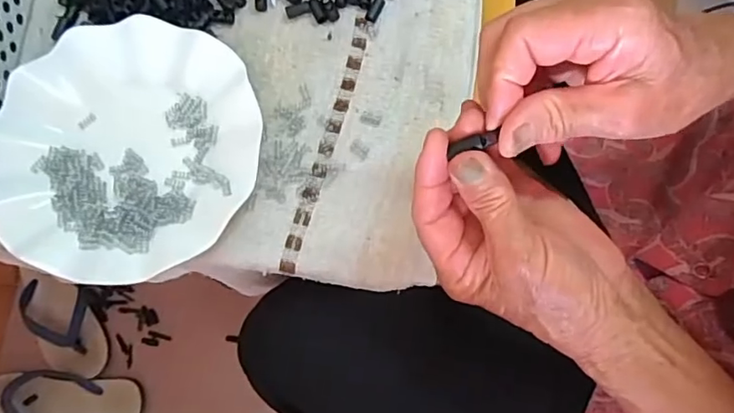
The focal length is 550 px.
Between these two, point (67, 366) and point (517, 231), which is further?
point (67, 366)

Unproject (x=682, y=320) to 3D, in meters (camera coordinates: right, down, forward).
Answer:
(0.202, 0.073, 0.343)

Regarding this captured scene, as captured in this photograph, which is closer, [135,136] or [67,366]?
[135,136]

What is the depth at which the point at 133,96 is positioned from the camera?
16.22 inches

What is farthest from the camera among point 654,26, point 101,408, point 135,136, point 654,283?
point 101,408

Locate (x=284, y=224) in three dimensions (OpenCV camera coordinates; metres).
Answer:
(-0.056, 0.012, 0.385)

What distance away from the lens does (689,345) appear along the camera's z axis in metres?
0.28

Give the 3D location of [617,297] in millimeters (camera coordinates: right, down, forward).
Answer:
(124, 45, 266)

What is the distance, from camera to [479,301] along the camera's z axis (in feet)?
0.93

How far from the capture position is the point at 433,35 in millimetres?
412

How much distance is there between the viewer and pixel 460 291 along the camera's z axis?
0.934ft

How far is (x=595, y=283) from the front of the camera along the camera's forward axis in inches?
10.09

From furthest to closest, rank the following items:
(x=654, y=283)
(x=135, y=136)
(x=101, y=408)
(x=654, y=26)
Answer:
(x=101, y=408), (x=135, y=136), (x=654, y=283), (x=654, y=26)

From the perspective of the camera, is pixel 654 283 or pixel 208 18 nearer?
pixel 654 283

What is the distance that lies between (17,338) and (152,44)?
0.66m

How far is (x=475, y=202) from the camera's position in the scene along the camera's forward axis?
10.41 inches

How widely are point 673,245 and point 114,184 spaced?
38.5 centimetres

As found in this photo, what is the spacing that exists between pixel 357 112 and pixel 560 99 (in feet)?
0.59

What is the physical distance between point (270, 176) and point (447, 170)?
167 mm

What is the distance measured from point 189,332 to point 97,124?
53.3cm

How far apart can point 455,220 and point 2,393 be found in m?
0.84

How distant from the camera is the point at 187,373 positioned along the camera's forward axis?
0.86 metres

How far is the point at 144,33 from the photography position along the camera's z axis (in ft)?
1.34
